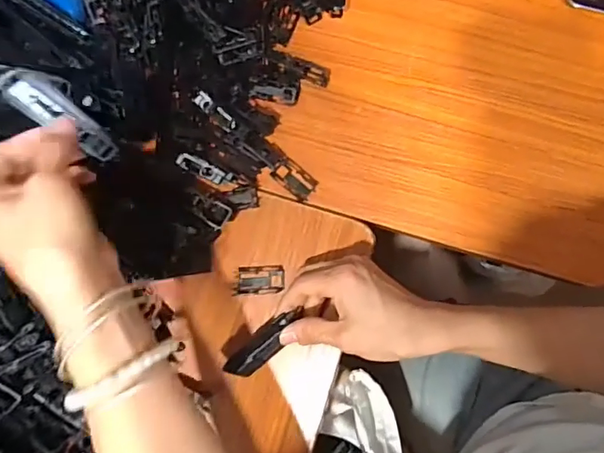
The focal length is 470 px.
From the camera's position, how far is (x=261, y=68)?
42.7 cm

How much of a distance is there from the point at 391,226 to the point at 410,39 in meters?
0.178

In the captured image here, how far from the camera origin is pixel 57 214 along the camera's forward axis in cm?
29.4

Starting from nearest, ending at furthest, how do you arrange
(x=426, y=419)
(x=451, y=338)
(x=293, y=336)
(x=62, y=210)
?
(x=62, y=210), (x=451, y=338), (x=293, y=336), (x=426, y=419)

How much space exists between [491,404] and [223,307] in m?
0.281

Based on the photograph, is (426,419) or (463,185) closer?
(463,185)

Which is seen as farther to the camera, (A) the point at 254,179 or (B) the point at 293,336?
(A) the point at 254,179

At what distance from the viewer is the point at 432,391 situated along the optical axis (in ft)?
1.646

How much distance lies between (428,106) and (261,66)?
155 mm

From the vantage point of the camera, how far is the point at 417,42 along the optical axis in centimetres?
41.7

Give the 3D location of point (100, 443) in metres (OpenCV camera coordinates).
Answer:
(-0.104, 0.115, 0.304)

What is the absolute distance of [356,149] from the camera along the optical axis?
0.417m

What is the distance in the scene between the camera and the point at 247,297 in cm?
42.2

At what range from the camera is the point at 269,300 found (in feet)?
1.365

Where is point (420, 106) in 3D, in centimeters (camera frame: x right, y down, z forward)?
(10.9, -11.0, 40.8)

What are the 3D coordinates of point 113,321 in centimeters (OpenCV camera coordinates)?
(-10.2, 5.1, 30.6)

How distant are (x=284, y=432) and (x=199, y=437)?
0.349ft

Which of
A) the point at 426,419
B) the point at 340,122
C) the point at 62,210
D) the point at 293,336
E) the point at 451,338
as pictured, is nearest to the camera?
the point at 62,210

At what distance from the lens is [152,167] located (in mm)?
441

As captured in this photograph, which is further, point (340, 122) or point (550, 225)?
point (340, 122)

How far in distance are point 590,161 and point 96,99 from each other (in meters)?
0.431

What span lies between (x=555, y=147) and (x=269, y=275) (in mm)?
275

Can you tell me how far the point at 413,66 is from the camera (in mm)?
416
